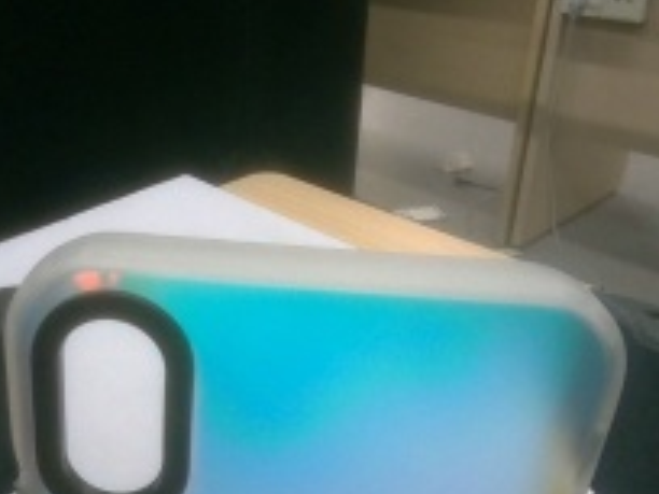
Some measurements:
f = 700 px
Estimate, in the real 3D scene, the distance from the surface at column 82, row 130 to the frosted case at column 324, row 456.
A) 1.36 m
B) 2.76 m
Answer:
A) 1.36 m
how much behind the frosted case at column 324, row 456 is the surface at column 589, row 133
A) 0.85 m
B) 3.06 m
C) 1.61 m
D) 0.45 m
Answer:
C) 1.61 m
Need depth of the surface at column 586, row 192 from the camera.
A) 3.25 m
B) 2.08 m
Answer:
B) 2.08 m
Compute the depth of the surface at column 515, row 62 in camera coordinates.
A) 5.38 m
B) 1.73 m
C) 3.68 m
D) 2.52 m
Answer:
B) 1.73 m
The surface at column 59, row 69 vs the surface at column 524, row 88, which is nearer the lens?
A) the surface at column 524, row 88
B) the surface at column 59, row 69
Answer:
B) the surface at column 59, row 69
The surface at column 447, row 17 — depth?
A) 1.80 m
B) 3.57 m
C) 14.07 m
D) 7.09 m
Answer:
A) 1.80 m
i need the depth for the surface at column 82, row 130
A) 5.44 m
B) 1.33 m
C) 2.69 m
D) 11.03 m
Answer:
B) 1.33 m
